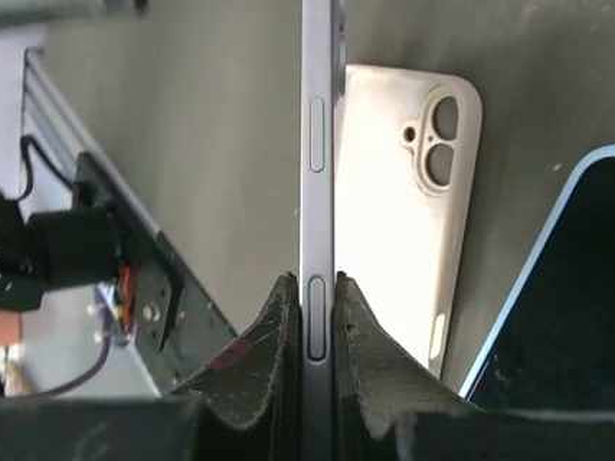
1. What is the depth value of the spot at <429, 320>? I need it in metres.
roughly 0.219 m
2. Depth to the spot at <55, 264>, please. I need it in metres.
roughly 0.415 m
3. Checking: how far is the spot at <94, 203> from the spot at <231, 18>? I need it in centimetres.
roughly 25.2 cm
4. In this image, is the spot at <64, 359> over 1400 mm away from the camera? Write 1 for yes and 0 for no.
0
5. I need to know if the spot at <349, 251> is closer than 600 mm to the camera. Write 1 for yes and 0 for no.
1
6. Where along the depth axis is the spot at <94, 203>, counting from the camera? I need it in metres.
roughly 0.498 m
